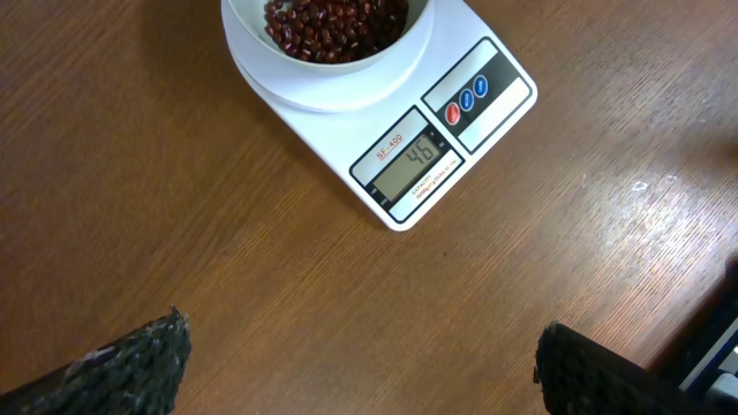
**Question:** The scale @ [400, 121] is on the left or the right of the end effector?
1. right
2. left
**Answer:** 1

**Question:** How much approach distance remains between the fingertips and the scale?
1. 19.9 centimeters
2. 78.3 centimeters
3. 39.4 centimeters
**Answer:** 1

